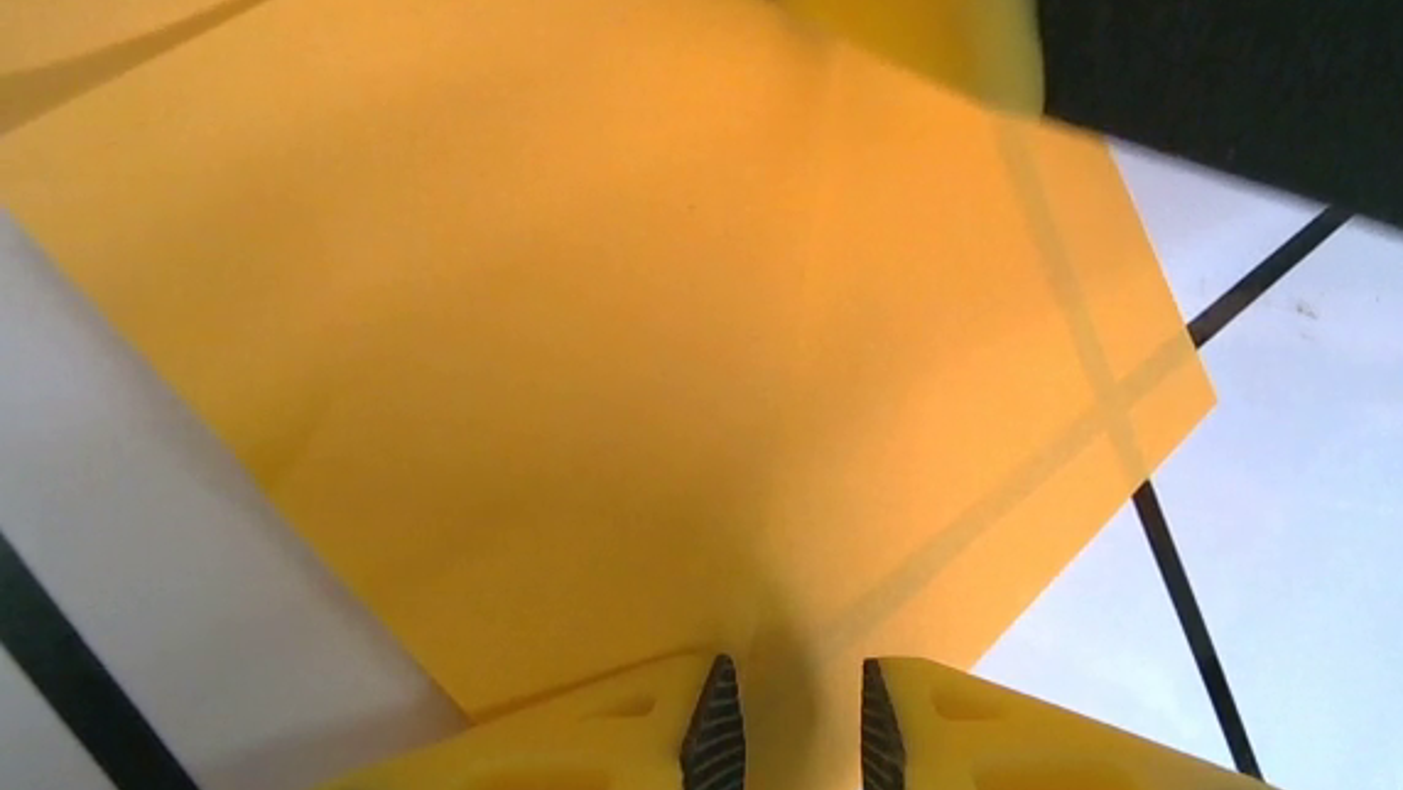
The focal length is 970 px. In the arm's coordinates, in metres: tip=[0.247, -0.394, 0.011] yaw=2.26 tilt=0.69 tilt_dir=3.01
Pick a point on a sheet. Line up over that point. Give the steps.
Sheet: pixel (614, 317)
Going straight down, the gripper lands at: (771, 685)
Offset right in the picture ≈ -0.016 m
Offset up in the picture ≈ 0.037 m
Picture right, in the arm's axes = (cos(yaw), sin(yaw)) = (cos(2.26), sin(2.26)) = (-0.636, 0.772)
Picture up, in the arm's axes = (-sin(yaw), cos(yaw)) = (-0.772, -0.636)
Move = offset right * picture right + offset up * picture up = -0.016 * (-0.636, 0.772) + 0.037 * (-0.772, -0.636) = (-0.018, -0.036) m
Goal = tip + move = (0.247, -0.394) + (-0.018, -0.036) = (0.229, -0.430) m
Distance to move = sqrt((-0.018)^2 + (-0.036)^2) = 0.040 m
Already lined up (within 0.02 m)? 0.040 >= 0.02, so no
